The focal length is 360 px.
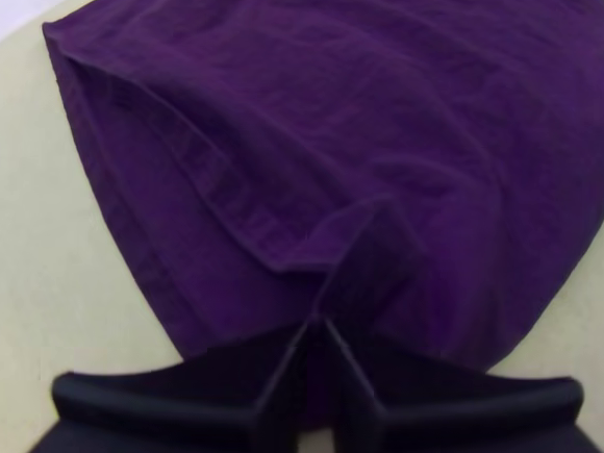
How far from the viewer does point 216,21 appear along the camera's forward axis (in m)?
0.239

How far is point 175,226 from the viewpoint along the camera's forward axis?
161 mm

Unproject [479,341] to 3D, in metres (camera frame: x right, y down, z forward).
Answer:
(0.073, 0.047, 0.130)

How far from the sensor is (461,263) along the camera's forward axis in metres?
0.143

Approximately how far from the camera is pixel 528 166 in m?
0.176

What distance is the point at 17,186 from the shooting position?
179 mm

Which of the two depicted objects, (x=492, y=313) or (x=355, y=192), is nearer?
(x=492, y=313)

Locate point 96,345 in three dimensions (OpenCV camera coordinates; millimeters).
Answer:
(-93, 53, 137)

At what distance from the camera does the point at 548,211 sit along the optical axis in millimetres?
162

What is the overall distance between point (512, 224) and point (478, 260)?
1.43 inches

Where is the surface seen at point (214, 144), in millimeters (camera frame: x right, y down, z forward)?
(-46, -43, 179)

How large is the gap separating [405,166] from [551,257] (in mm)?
90

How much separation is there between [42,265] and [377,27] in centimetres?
26.9

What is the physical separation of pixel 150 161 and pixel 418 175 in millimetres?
139

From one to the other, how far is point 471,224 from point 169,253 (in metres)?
0.137

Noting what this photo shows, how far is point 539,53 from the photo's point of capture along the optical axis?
0.234 meters

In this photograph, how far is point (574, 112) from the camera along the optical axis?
0.195m

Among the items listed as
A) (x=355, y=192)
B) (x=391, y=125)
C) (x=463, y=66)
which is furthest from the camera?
(x=463, y=66)

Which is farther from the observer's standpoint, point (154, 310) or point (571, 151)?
point (571, 151)

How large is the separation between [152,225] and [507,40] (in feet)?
0.988

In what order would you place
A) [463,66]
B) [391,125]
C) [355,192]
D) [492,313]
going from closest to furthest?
[492,313], [355,192], [391,125], [463,66]

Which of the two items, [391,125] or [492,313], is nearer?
[492,313]

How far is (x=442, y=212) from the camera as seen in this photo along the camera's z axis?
0.157 m
